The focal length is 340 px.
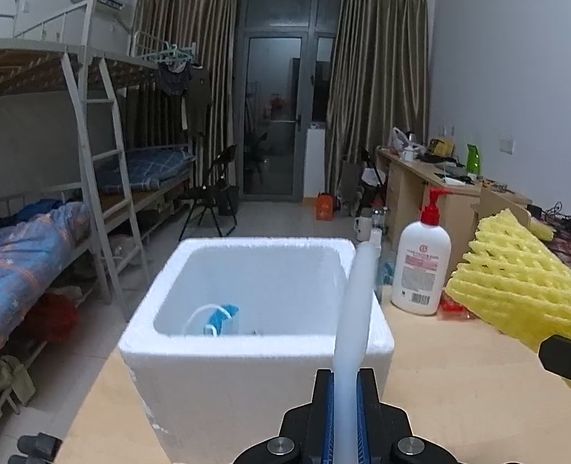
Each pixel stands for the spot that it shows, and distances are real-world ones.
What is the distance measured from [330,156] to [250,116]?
1.020 metres

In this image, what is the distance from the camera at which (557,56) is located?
1.222 meters

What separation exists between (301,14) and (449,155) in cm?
228.0

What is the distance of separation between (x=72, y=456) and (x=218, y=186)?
2888 mm

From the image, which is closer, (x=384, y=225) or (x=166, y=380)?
(x=166, y=380)

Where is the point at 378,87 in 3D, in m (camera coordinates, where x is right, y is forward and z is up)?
(0.923, 3.328, 1.580)

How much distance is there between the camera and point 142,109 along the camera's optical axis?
3.488m

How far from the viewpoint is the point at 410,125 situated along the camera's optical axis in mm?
3382

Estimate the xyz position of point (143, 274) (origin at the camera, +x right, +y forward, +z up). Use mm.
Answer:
(-1004, 2233, -259)

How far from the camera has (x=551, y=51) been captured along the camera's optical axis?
126.4 cm

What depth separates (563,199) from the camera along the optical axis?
127.6 centimetres

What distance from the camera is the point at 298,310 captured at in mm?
347

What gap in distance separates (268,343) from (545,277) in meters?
0.153

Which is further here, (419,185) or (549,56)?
(419,185)

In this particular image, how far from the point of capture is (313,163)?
3708 millimetres

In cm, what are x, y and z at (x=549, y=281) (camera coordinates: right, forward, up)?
(12.3, 12.3, -1.8)

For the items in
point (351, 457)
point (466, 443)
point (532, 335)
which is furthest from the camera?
point (466, 443)

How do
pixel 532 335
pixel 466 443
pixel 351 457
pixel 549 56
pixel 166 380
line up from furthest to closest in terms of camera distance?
pixel 549 56
pixel 466 443
pixel 166 380
pixel 532 335
pixel 351 457

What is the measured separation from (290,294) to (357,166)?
2962 millimetres

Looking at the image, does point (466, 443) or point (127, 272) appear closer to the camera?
point (466, 443)

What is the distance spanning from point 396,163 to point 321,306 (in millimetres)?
2442

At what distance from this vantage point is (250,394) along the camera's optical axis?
0.190 metres

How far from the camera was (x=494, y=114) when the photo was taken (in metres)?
1.977
